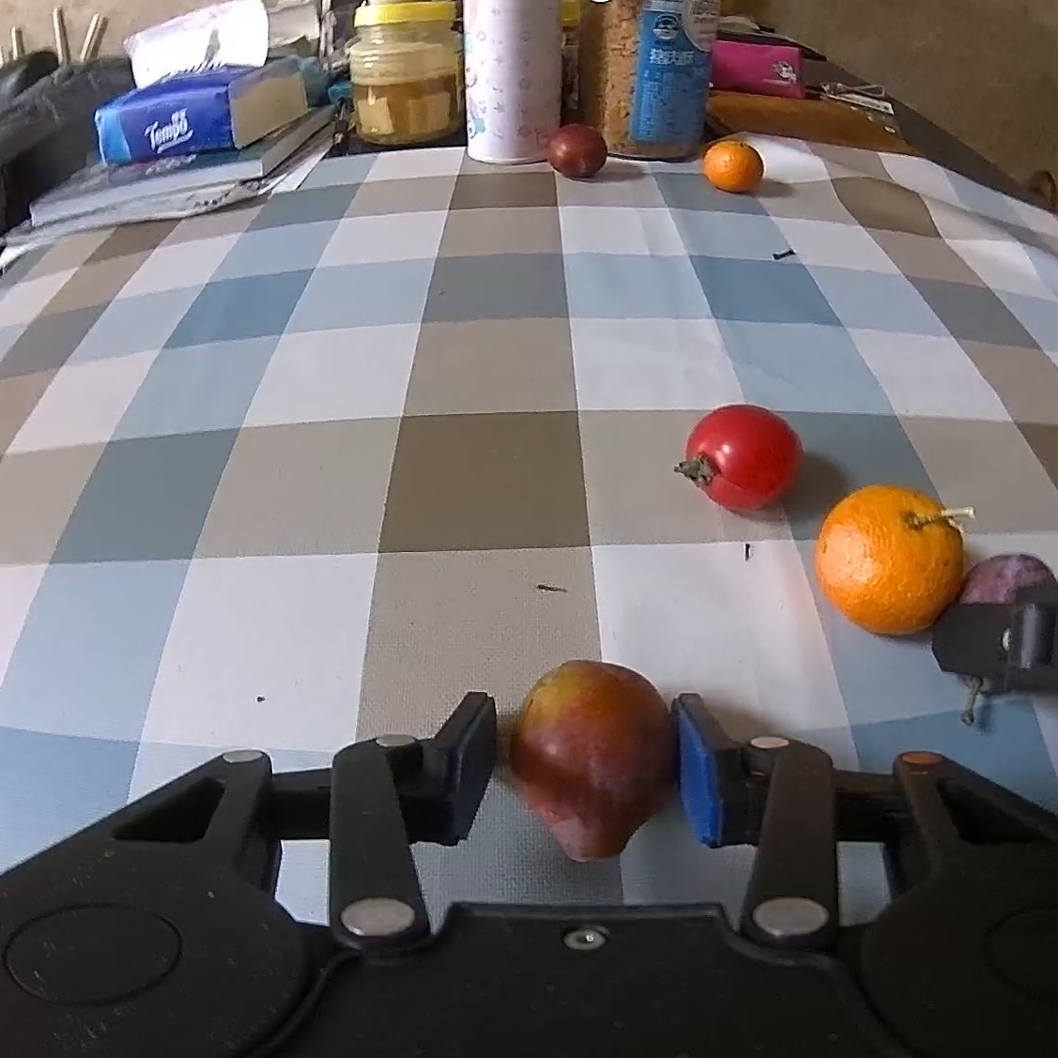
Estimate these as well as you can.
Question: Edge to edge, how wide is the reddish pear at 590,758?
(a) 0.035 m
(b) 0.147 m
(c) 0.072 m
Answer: (a)

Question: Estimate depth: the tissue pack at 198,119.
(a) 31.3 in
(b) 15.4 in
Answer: (b)

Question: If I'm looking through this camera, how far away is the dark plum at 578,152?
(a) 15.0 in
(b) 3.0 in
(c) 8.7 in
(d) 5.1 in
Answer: (a)

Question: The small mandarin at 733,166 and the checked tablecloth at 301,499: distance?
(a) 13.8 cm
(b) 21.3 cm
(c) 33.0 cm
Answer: (c)

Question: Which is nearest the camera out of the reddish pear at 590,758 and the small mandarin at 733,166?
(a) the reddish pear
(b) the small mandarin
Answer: (a)

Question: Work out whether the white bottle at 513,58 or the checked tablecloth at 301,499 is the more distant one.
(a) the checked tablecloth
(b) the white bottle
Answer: (b)

